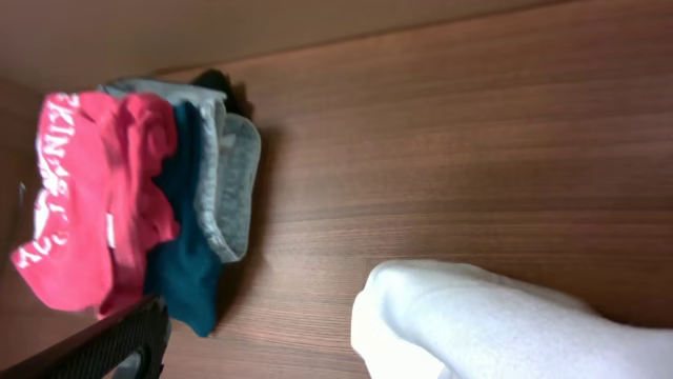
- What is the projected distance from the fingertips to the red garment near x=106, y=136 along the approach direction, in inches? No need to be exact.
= 10
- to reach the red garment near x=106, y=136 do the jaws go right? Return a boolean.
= false
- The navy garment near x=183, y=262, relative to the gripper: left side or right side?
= left
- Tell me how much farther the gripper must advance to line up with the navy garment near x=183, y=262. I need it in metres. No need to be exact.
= 0.22
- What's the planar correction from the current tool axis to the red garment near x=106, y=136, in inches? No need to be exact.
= left 9 and down 1
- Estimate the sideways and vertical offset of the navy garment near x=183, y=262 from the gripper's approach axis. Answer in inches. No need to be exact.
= left 6 and down 6
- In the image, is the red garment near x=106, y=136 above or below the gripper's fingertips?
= above
